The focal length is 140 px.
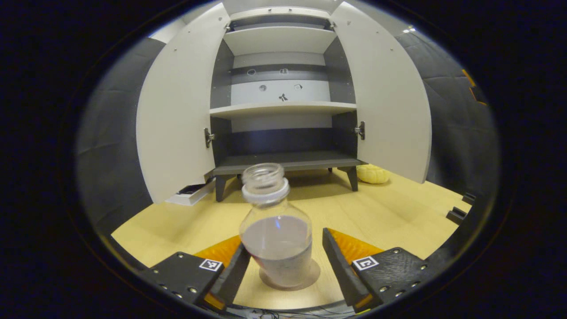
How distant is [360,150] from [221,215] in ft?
1.619

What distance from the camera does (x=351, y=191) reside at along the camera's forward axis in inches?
18.13

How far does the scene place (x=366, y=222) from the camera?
11.16 inches

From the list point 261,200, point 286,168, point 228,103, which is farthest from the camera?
point 228,103

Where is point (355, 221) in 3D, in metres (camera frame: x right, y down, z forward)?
(0.182, 0.174, 0.299)

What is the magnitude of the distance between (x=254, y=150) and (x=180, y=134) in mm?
418

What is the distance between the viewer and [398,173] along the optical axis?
0.264m

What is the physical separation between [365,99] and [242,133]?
21.21 inches

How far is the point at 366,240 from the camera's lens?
0.725 feet

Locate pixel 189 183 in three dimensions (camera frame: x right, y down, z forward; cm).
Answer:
(-23.7, 6.2, 29.5)

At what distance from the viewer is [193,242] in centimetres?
23.7

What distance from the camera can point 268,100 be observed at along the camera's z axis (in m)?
0.655

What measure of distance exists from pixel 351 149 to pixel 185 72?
59.9 cm

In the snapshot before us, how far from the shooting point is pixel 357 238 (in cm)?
23.7

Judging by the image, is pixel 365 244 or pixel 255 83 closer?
pixel 365 244

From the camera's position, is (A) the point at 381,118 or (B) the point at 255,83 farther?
(B) the point at 255,83

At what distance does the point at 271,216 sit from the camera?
0.095m

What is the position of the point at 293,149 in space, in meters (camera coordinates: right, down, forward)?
(0.045, -0.066, 0.677)

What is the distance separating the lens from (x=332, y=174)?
641 millimetres

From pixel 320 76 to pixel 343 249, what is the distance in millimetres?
828

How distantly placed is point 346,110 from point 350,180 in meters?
0.286

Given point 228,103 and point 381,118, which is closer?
point 381,118

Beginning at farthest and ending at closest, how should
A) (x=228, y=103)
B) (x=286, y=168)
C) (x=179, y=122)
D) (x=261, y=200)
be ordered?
(x=228, y=103), (x=286, y=168), (x=179, y=122), (x=261, y=200)
